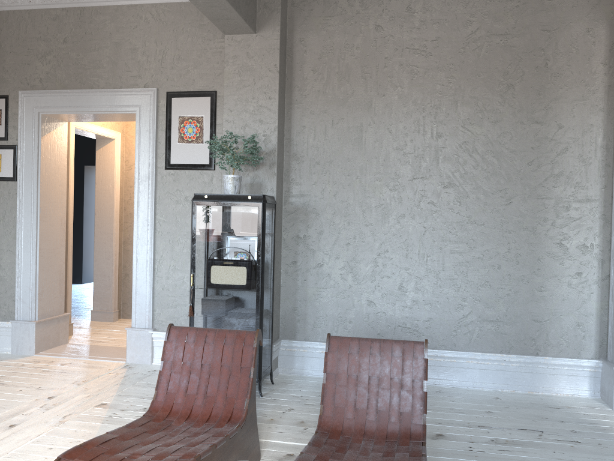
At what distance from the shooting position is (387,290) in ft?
14.1

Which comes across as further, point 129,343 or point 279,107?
point 129,343

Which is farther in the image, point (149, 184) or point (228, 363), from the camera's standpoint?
point (149, 184)

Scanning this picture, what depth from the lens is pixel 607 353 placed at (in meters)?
3.95

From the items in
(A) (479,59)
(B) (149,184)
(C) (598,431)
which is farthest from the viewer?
(B) (149,184)

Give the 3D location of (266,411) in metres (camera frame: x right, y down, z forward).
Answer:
(-0.43, 1.21, 3.56)

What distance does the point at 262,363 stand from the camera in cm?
392

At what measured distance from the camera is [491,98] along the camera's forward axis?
4.16 meters

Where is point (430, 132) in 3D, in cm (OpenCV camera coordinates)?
(80, -78, 424)

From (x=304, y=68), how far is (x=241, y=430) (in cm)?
297

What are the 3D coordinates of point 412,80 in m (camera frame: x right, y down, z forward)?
(0.66, -1.20, 4.26)

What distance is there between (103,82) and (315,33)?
194 centimetres

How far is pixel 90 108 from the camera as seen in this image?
472 cm

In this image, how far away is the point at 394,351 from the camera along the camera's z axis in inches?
102

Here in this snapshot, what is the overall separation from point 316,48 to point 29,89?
2.68 m

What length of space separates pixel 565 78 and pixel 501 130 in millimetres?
604

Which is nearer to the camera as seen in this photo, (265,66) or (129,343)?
(265,66)

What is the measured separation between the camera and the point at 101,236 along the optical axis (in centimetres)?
644

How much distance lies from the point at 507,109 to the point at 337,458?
10.00 ft

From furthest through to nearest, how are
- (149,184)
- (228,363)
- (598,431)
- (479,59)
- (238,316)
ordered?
(149,184) → (479,59) → (238,316) → (598,431) → (228,363)

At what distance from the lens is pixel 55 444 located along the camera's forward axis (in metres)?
2.96

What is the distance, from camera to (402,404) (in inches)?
98.4

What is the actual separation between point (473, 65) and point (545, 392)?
2.60 m
